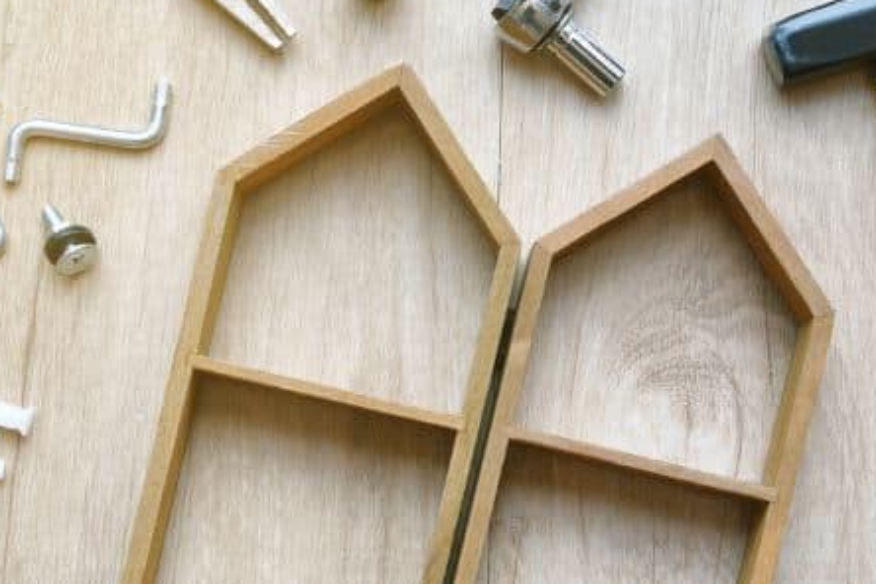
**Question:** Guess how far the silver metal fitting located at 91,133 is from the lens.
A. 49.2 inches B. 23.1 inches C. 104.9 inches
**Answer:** B. 23.1 inches

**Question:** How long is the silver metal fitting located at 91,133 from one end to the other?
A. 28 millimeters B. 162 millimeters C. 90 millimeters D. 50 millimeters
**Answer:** D. 50 millimeters

